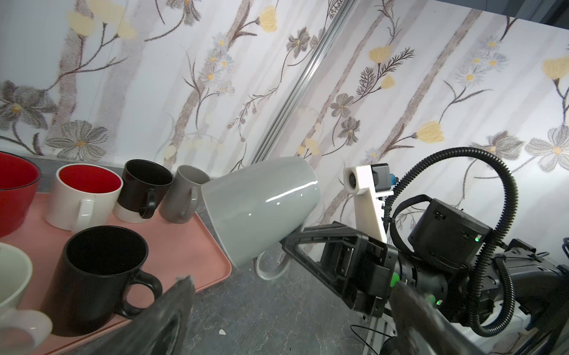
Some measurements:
[INFO] estimated depth of the spot at (522, 92): 56.2 cm
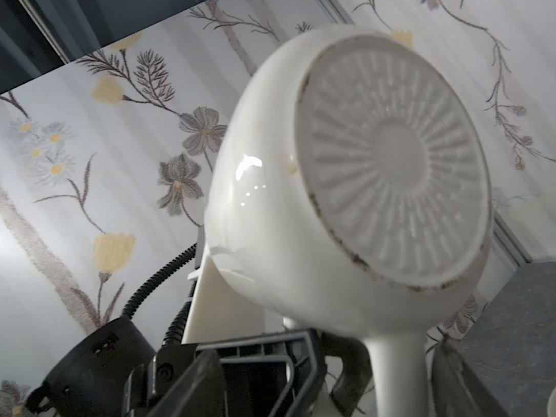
[INFO] estimated depth of the spot at (533, 295): 65.6 cm
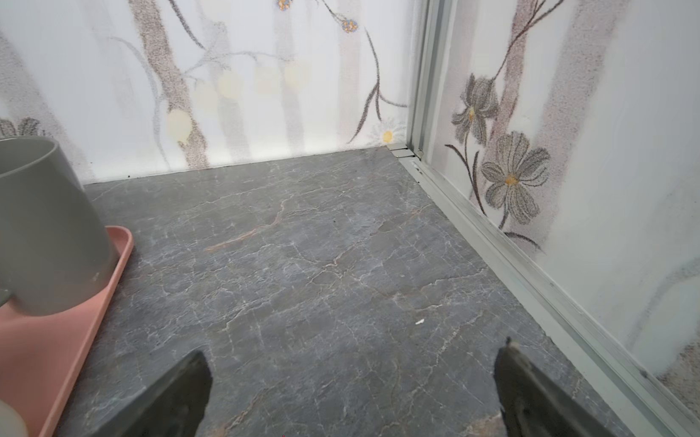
[INFO] estimated depth of the spot at (114, 150): 42.7 cm
